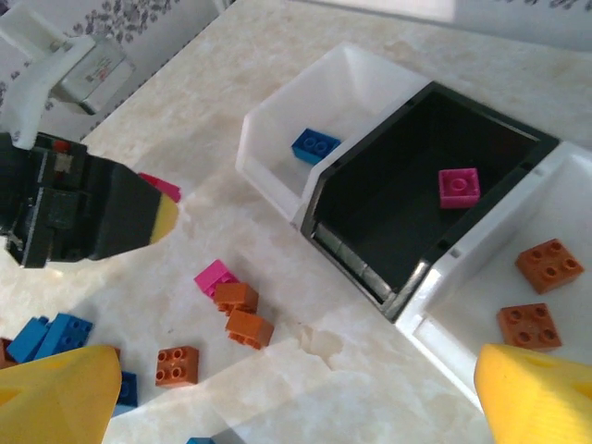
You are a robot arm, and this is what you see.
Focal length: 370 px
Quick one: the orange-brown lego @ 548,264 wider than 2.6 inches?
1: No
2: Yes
1
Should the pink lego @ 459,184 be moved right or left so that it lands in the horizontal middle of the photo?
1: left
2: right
1
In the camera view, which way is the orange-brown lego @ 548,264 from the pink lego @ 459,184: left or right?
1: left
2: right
2
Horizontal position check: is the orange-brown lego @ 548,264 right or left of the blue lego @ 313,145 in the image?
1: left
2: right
2
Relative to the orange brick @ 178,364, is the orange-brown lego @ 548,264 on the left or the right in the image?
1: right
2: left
1
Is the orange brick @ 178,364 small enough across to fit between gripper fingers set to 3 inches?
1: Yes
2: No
1
